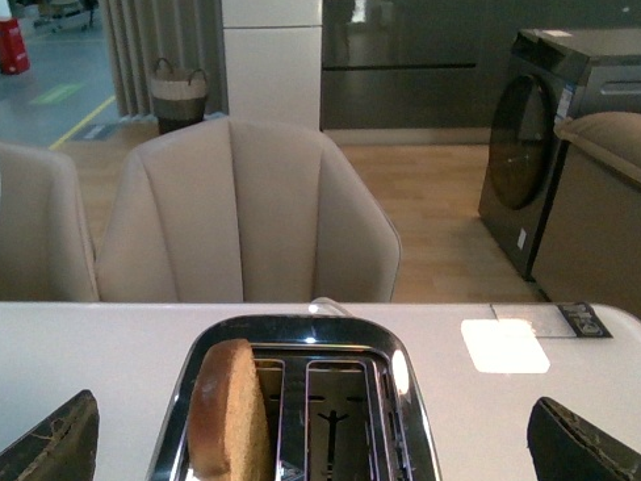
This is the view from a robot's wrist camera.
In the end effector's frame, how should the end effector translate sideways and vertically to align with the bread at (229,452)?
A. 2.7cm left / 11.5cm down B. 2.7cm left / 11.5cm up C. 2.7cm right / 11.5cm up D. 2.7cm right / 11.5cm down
A.
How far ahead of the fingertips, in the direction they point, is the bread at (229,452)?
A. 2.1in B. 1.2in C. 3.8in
C.
